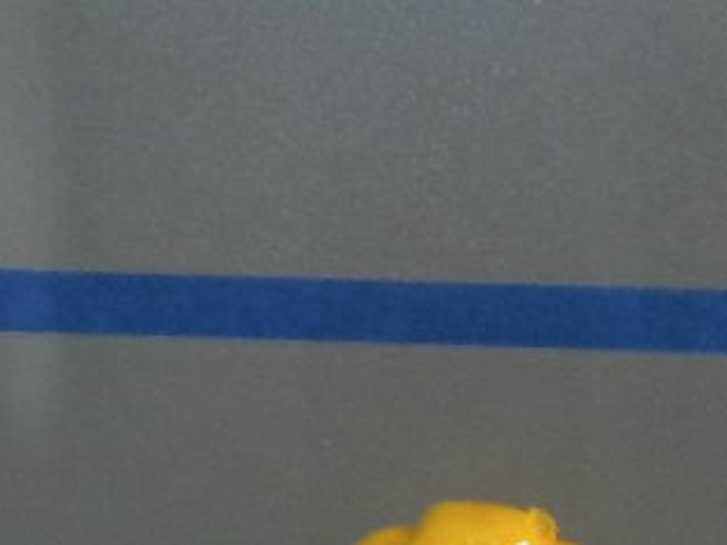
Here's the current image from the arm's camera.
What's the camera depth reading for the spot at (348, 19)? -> About 6.7in.
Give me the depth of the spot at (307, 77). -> About 6.7in.
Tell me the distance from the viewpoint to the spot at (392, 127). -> About 6.7in.
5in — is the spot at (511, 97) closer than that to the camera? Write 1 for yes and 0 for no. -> 0
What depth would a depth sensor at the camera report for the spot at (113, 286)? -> About 6.6in.
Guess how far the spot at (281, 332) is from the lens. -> About 6.7in.
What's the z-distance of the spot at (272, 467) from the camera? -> About 6.6in.
